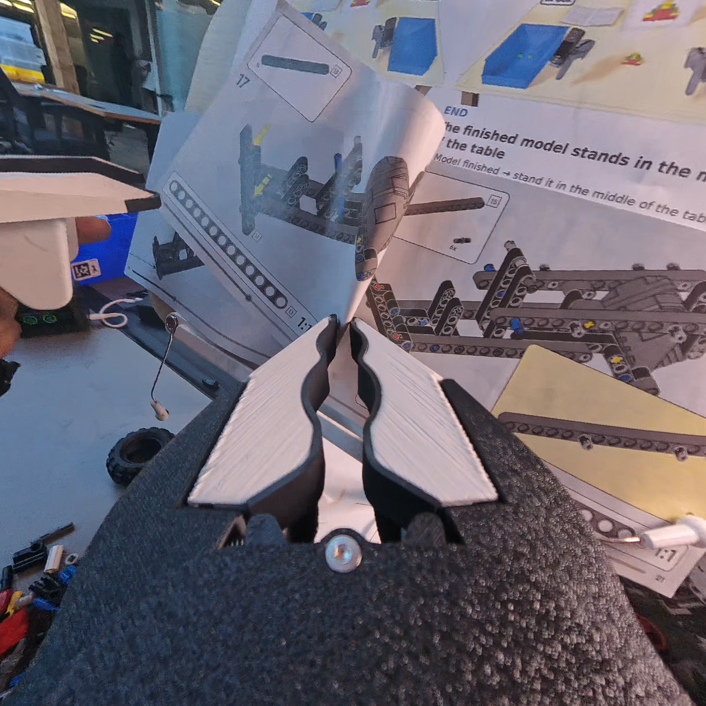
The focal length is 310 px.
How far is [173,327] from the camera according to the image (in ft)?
0.666

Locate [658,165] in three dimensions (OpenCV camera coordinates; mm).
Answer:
(113, -70, 119)

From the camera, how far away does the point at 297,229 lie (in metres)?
0.157

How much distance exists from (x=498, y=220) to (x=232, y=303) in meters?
0.143

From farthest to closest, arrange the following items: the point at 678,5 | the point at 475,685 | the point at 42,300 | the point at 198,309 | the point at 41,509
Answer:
the point at 41,509
the point at 198,309
the point at 42,300
the point at 678,5
the point at 475,685

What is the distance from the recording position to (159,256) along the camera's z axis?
226mm

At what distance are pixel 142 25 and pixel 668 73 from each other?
6843 millimetres

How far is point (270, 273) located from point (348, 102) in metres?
0.090

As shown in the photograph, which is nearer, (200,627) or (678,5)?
(200,627)

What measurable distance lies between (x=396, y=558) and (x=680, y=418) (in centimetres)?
12.6

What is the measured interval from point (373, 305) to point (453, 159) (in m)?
0.077

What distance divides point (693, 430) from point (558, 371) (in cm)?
4.5

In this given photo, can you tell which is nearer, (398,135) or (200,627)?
(200,627)

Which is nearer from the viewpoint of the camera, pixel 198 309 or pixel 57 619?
pixel 57 619

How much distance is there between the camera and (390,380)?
97 millimetres

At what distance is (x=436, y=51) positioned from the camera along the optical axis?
0.490 feet

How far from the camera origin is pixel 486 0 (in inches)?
5.58

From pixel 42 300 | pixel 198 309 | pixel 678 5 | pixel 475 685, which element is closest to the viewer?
pixel 475 685

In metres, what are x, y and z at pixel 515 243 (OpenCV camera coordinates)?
(0.067, -0.046, 0.132)

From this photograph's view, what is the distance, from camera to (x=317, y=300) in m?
0.154

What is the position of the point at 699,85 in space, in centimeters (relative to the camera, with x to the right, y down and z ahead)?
(12.4, -9.6, 11.5)

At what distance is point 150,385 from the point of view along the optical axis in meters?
0.372

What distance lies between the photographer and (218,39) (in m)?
0.205
